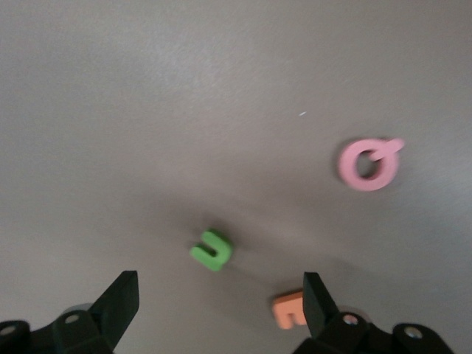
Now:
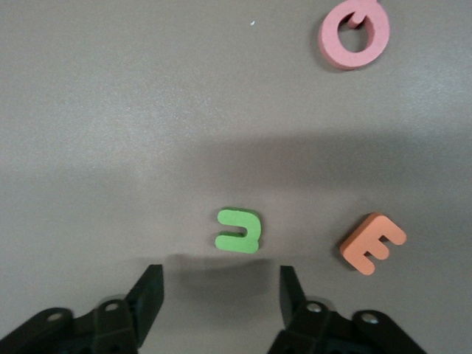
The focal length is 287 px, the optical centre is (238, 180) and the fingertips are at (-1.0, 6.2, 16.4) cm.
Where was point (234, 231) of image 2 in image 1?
[209, 249]
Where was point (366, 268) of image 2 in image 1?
[284, 323]
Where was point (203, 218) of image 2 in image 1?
[191, 228]
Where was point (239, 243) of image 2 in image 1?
[207, 259]
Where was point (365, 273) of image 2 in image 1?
[282, 326]
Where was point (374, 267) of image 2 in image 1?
[290, 326]
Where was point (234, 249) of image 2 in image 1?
[201, 261]
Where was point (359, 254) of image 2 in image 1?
[285, 312]
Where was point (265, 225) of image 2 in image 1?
[233, 256]
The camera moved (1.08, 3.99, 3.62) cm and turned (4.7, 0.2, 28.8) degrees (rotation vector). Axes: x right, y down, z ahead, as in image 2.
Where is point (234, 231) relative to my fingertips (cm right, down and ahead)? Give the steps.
In image 1: (209, 249)
Lens distortion: small
Without the rotation = (209, 249) rotated by (-4.7, -0.2, -28.8) degrees = (251, 279)
Disparity in y = 279 − 231 = 48 px
Pixels from centre = 279 − 180 = 99 px
Depth = (focal length × move down − pixels from centre × move ahead) / disparity = (287 × 3.99 − 99 × 3.62) / 48 = (1145.13 − 358.38) / 48 = 786.75 / 48 = 16.4 cm
Right of the camera = (x − centre x) × depth / focal length = (234 − 238) × 16.4 / 287 = -0.2 cm
Down from the camera = (y − centre y) × depth / focal length = (231 − 180) × 16.4 / 287 = 2.9 cm
Offset = (right, down, depth) − fingertips = (-0.2, 2.9, 16.4) − (-1.0, 6.2, 16.4) = (0.8, -3.3, 0.0) cm
Is that point where the fingertips would close? no
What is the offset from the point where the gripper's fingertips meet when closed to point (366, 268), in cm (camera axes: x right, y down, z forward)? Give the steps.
In image 1: (284, 323)
Lens distortion: small
Without the rotation = (284, 323) rotated by (-4.7, -0.2, -28.8) degrees = (357, 310)
Disparity in y = 310 − 268 = 42 px
Pixels from centre = 310 − 180 = 130 px
Depth = (focal length × move down − pixels from centre × move ahead) / disparity = (287 × 3.99 − 130 × 3.62) / 42 = (1145.13 − 470.6) / 42 = 674.53 / 42 = 16.1 cm
Right of the camera ≈ 7.3 cm
Down from the camera ≈ 5.1 cm
Offset = (right, down, depth) − fingertips = (7.3, 5.1, 16.1) − (-1.0, 6.2, 16.4) = (8.3, -1.1, -0.3) cm
Is that point where the fingertips would close? no
